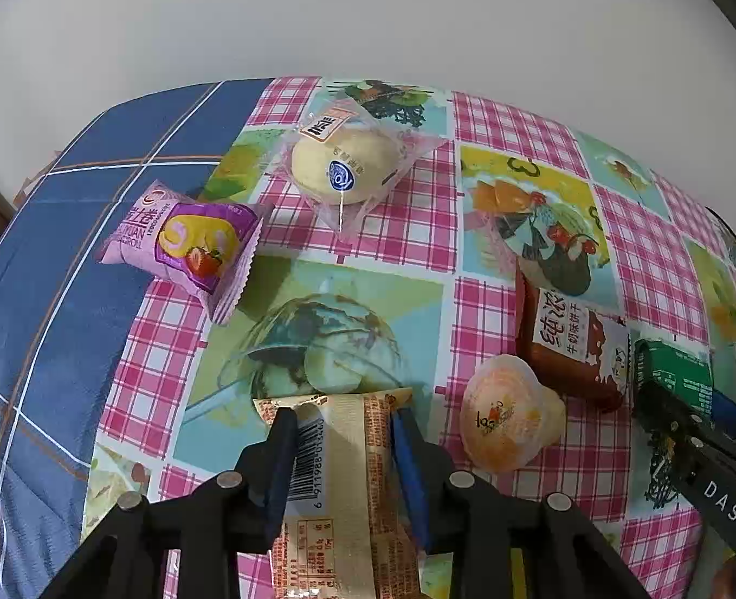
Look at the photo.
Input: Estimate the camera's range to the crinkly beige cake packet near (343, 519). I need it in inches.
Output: 3.4in.
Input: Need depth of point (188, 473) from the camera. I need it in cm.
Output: 11.9cm.
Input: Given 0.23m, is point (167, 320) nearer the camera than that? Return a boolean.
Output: True
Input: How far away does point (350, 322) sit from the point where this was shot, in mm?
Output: 159mm.
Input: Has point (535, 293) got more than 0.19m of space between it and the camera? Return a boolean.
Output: False
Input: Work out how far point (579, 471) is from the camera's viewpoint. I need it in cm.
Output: 12.7cm.
